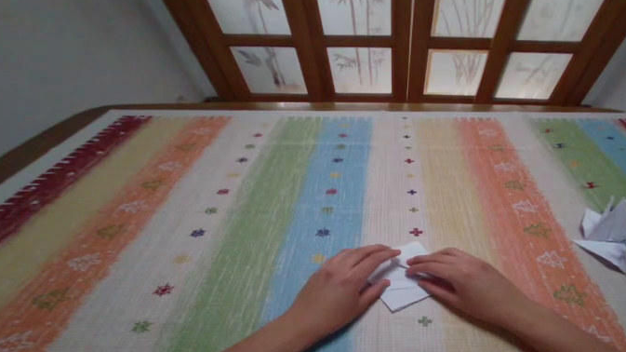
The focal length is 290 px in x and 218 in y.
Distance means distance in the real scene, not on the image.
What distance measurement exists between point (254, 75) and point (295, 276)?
224.1 cm

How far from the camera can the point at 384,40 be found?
197.9cm

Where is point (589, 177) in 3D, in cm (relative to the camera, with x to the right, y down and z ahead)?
(53.3, -1.2, 46.6)

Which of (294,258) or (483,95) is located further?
(483,95)

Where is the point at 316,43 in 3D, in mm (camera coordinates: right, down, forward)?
(63, -1022, 2078)

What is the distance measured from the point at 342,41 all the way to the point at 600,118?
5.625ft

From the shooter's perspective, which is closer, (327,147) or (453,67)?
(327,147)

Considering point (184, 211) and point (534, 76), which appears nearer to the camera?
point (184, 211)

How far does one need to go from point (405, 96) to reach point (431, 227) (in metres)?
2.057

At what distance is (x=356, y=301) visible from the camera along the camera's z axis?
29.4 cm

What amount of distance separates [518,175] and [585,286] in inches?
11.83

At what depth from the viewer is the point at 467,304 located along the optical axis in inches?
10.10

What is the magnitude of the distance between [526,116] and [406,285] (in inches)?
26.99

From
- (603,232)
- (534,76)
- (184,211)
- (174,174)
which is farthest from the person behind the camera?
(534,76)

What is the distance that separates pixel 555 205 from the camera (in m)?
0.414

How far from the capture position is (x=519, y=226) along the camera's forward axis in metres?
0.389

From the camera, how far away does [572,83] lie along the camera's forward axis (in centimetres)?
182.4

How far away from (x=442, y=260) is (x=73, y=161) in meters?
0.783

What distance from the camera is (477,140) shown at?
2.056 feet

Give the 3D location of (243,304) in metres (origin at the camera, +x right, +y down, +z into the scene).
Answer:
(-0.091, 0.218, 0.374)

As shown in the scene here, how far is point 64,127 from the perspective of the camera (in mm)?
916

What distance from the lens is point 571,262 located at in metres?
0.314

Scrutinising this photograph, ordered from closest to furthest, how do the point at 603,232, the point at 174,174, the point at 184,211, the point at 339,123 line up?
1. the point at 603,232
2. the point at 184,211
3. the point at 174,174
4. the point at 339,123
